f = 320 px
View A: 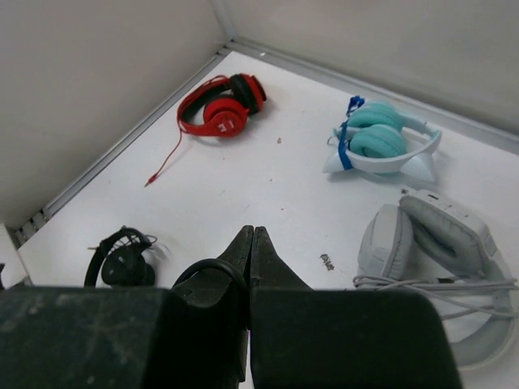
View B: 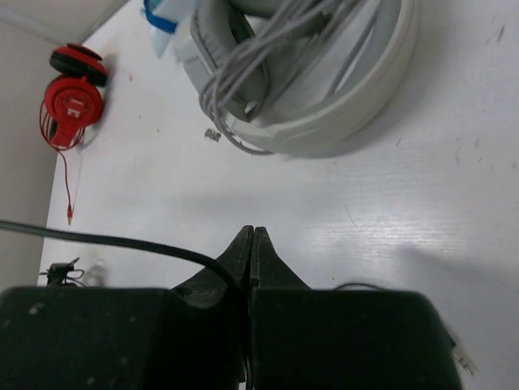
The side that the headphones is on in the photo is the left.
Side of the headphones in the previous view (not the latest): right.
